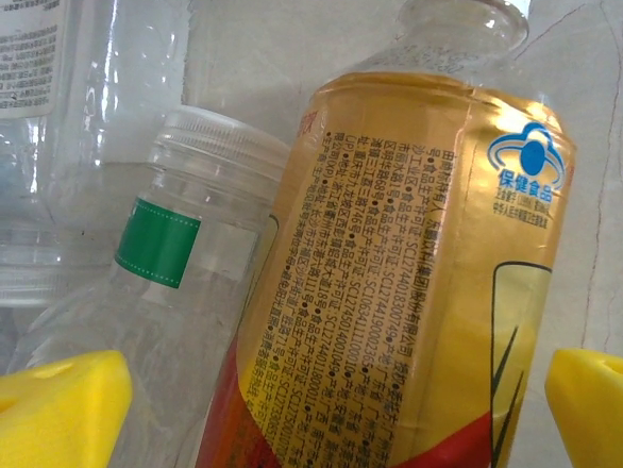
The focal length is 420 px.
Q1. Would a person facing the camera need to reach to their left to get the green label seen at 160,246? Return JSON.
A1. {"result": "no"}

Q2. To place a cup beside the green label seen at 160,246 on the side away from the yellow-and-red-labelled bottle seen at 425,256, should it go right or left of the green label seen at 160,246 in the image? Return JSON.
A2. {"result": "left"}

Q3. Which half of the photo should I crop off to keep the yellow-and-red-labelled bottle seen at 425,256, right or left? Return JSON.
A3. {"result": "left"}

